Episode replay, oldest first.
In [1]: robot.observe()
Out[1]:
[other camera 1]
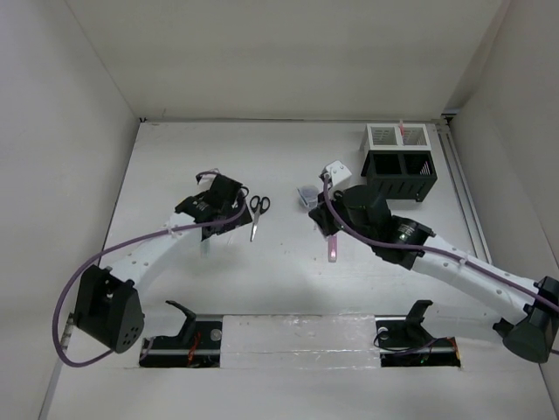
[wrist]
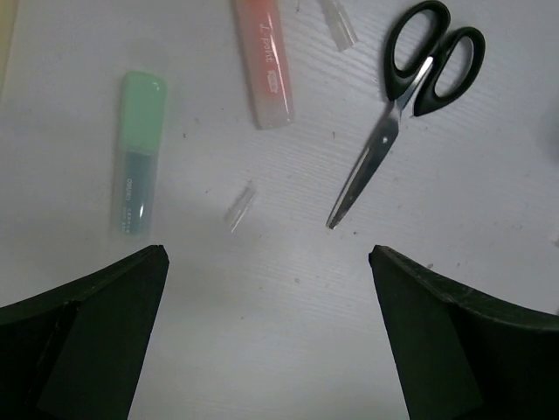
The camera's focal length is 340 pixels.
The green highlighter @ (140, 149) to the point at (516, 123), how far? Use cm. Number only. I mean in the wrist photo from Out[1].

25.7

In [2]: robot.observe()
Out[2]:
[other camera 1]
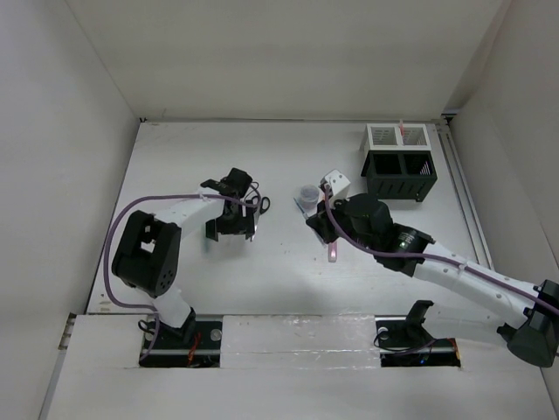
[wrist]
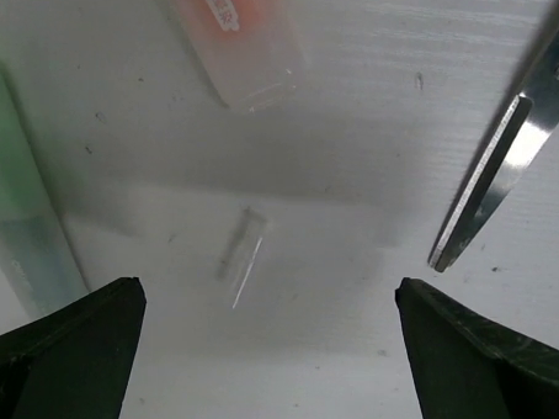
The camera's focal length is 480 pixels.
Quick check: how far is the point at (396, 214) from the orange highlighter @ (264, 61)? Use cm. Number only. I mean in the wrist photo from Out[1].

14.0

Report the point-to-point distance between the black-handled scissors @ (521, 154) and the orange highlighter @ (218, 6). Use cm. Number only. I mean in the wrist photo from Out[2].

8.9

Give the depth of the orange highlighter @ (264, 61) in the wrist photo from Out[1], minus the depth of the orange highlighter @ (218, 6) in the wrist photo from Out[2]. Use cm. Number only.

8.8

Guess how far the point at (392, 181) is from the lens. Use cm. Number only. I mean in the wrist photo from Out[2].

14.4

